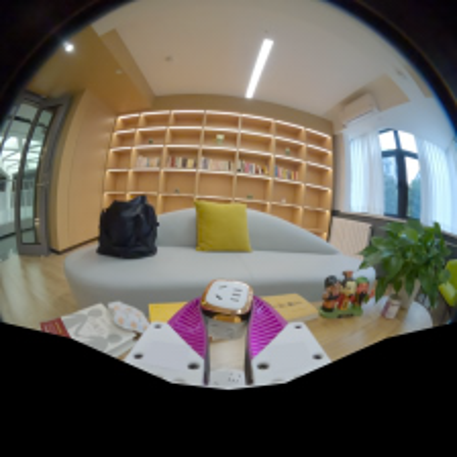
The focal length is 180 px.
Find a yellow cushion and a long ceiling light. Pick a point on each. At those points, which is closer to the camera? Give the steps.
Yellow cushion: at (219, 225), depth ~ 125.3 cm
Long ceiling light: at (254, 80), depth ~ 149.0 cm
Compare the depths: 125.3 < 149.0
Answer: yellow cushion
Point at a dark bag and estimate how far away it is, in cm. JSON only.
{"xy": [127, 229], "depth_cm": 81.5}
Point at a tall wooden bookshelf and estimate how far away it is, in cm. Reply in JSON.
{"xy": [176, 158], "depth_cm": 260.5}
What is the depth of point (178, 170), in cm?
251.6
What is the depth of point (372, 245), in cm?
54.2
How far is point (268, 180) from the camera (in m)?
2.71
